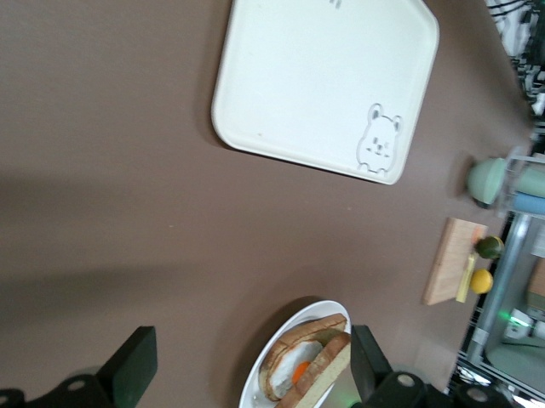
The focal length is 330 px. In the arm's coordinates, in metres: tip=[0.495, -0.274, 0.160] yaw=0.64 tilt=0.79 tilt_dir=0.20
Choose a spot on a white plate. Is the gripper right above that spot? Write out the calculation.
White plate: pixel (322, 78)
Going straight down, the gripper lands at: (131, 229)
Error right in the image ≈ 0.243 m
Error up in the image ≈ 0.112 m
Image right, in the arm's axes = (cos(yaw), sin(yaw)) = (cos(0.64), sin(0.64)) = (0.802, 0.597)
Image up, in the arm's axes = (-sin(yaw), cos(yaw)) = (-0.597, 0.802)
Move = error right × image right + error up × image up = 0.243 × (0.802, 0.597) + 0.112 × (-0.597, 0.802) = (0.128, 0.235) m
New position = tip + move = (0.495, -0.274) + (0.128, 0.235) = (0.623, -0.039) m
Length of the move = √(0.128² + 0.235²) = 0.268 m
Lined up (within 0.02 m)? 0.268 ≥ 0.02, so no
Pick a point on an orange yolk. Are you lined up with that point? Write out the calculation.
Orange yolk: pixel (301, 367)
Going straight down, the gripper lands at: (131, 229)
Error right in the image ≈ 0.169 m
Error up in the image ≈ -0.255 m
Image right, in the arm's axes = (cos(yaw), sin(yaw)) = (cos(0.64), sin(0.64)) = (0.802, 0.597)
Image up, in the arm's axes = (-sin(yaw), cos(yaw)) = (-0.597, 0.802)
Move = error right × image right + error up × image up = 0.169 × (0.802, 0.597) + (-0.255) × (-0.597, 0.802) = (0.288, -0.104) m
New position = tip + move = (0.495, -0.274) + (0.288, -0.104) = (0.783, -0.378) m
Length of the move = √(0.288² + (-0.104)²) = 0.306 m
Lined up (within 0.02 m)? 0.306 ≥ 0.02, so no
